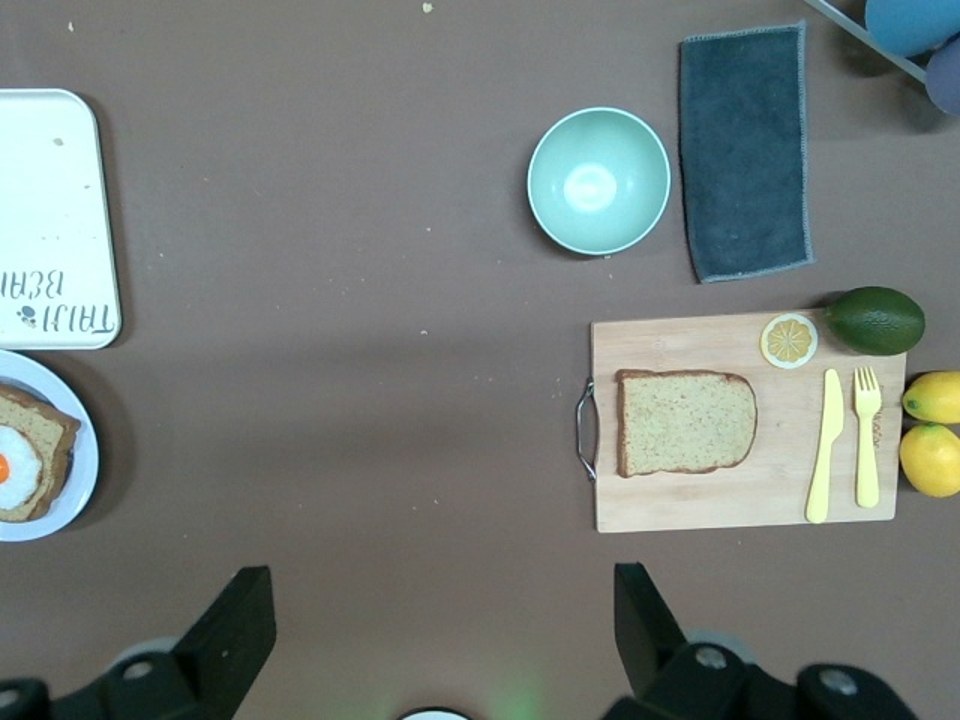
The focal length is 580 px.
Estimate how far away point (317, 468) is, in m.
0.655
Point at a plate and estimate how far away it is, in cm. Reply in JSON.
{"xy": [24, 374], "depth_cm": 61.5}
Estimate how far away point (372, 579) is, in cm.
67.9
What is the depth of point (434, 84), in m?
0.579
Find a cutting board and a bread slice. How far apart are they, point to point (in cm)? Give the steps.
Cutting board: pixel (761, 491), depth ≈ 63.8 cm
Bread slice: pixel (35, 419), depth ≈ 59.4 cm
Gap across the image ≈ 77.4 cm
Depth gap = 63.8 - 59.4 = 4.4 cm
Distance = √(gap across the image² + depth gap²) = √(77.4² + 4.4²) = 77.5 cm
